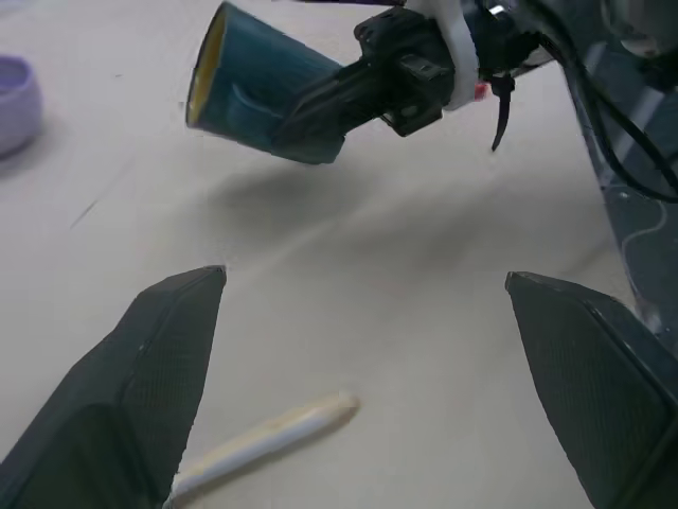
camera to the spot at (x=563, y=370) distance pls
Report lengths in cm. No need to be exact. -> 8 centimetres
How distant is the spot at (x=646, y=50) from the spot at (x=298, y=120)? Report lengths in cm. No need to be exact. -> 21 centimetres
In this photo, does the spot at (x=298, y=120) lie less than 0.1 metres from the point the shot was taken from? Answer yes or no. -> no
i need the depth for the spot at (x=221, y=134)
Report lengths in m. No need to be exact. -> 0.27 metres
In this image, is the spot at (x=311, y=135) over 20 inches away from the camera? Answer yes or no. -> no
